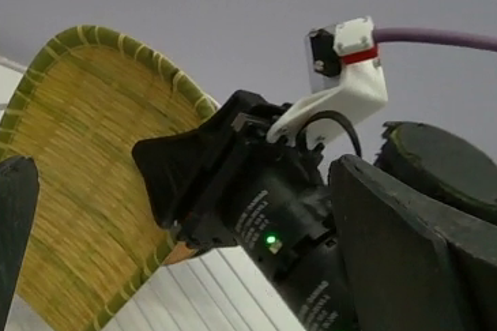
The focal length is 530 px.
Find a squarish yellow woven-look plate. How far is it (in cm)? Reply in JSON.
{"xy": [95, 93], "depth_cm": 38.5}
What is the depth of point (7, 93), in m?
0.756
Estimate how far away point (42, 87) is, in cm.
39.2
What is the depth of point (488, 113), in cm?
84.5
